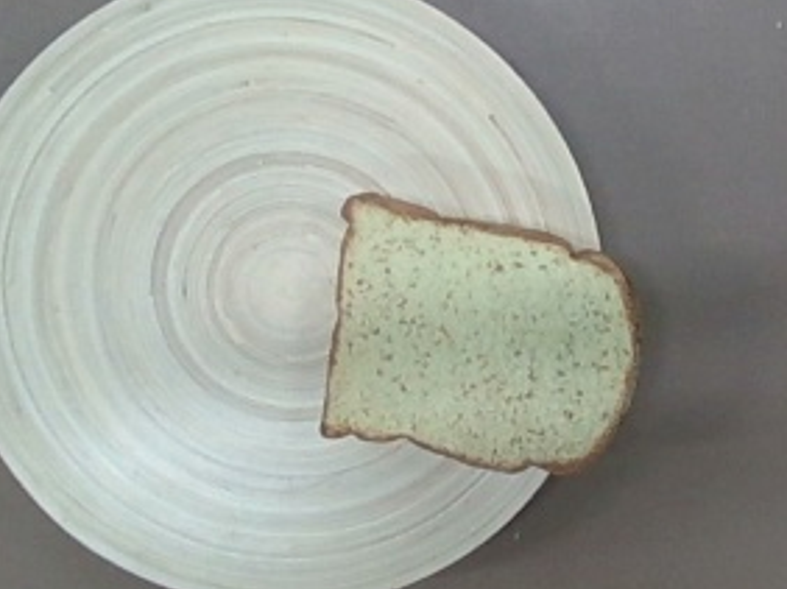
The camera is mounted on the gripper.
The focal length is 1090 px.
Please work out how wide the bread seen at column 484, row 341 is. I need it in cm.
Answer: 14.0 cm
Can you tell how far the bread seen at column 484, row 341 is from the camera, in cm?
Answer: 48.7 cm
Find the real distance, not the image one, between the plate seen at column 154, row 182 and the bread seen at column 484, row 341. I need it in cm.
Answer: 17.1 cm
